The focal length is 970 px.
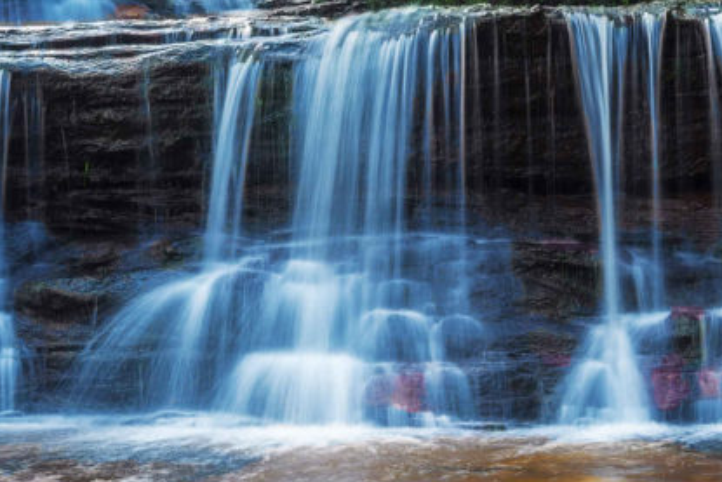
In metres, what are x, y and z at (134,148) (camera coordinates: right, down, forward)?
(-2.48, -1.01, 10.49)

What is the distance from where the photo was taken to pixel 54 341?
9492mm

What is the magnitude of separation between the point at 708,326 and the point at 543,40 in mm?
3377

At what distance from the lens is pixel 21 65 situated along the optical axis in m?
10.4

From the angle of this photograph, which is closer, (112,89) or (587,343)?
(587,343)

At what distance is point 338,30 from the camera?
35.4 ft

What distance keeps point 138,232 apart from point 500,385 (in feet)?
14.0

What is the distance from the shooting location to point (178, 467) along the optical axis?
6799 mm

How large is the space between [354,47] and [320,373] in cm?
385

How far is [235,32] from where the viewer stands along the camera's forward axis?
549 inches

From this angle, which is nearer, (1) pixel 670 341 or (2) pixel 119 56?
(1) pixel 670 341

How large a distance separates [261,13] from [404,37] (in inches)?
295

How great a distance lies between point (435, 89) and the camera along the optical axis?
1033 cm

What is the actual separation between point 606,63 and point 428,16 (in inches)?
76.3

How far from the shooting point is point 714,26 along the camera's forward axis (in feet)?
32.6

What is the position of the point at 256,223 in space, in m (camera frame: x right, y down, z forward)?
(-1.14, -0.21, 10.56)

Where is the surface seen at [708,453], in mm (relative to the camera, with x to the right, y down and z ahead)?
(2287, 1368, 6850)

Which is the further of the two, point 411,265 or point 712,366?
point 411,265

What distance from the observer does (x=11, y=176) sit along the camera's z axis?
10435 millimetres

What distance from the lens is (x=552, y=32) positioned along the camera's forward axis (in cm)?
1010

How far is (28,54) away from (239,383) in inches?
195
